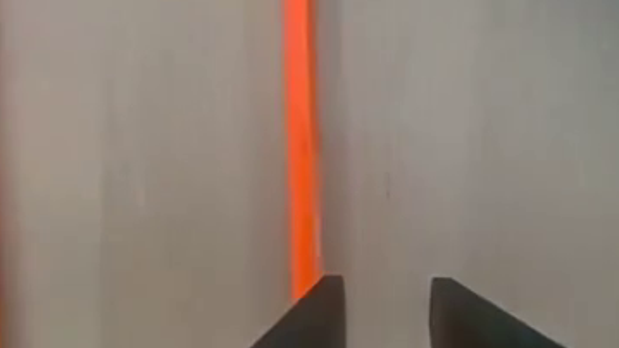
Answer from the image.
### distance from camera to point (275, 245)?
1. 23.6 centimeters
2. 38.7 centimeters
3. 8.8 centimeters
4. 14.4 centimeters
4

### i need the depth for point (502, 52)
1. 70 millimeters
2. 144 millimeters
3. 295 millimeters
2

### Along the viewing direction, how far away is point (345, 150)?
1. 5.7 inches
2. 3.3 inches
1

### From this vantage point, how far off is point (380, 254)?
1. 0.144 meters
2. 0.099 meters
1

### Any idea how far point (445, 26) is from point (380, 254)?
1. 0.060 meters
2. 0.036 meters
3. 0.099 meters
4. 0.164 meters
1

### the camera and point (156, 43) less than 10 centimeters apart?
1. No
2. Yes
1

